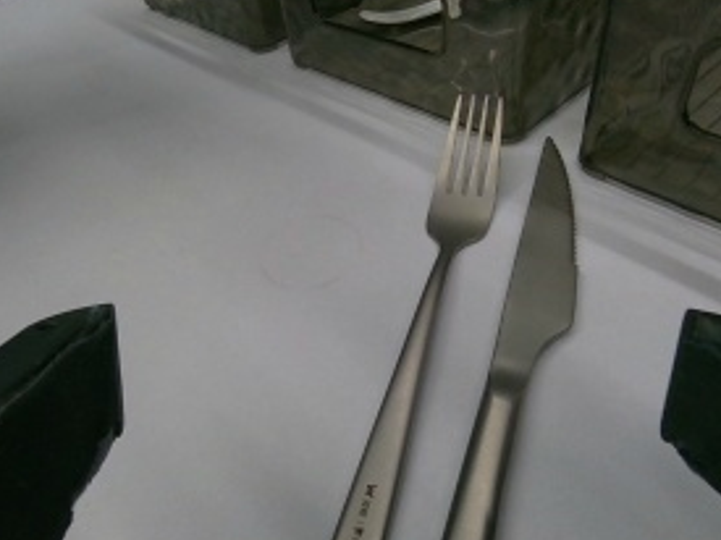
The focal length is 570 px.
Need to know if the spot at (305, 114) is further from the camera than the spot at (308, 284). yes
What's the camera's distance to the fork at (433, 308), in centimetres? around 18.5 centimeters
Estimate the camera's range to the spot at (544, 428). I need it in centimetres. around 15.5 centimeters
